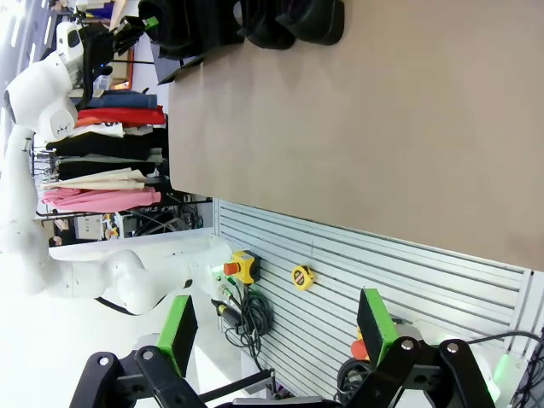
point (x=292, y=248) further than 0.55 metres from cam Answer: Yes
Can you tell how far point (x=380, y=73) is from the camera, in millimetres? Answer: About 391 millimetres
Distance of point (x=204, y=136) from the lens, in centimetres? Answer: About 84 centimetres
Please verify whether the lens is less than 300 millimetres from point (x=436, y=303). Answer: No
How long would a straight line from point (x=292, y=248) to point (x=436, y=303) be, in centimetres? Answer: About 41 centimetres
